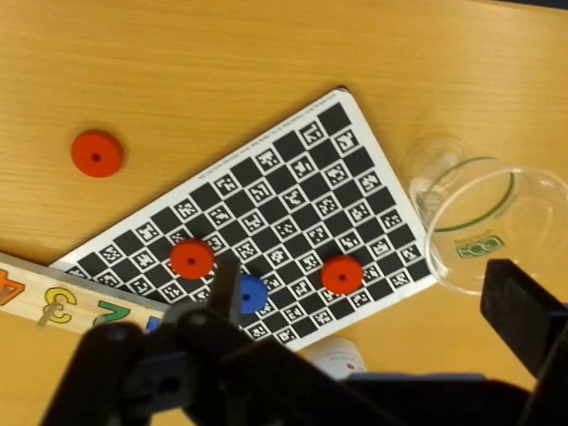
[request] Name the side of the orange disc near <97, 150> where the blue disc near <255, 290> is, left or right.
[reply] right
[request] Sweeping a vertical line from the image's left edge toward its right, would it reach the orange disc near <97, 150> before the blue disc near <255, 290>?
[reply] yes
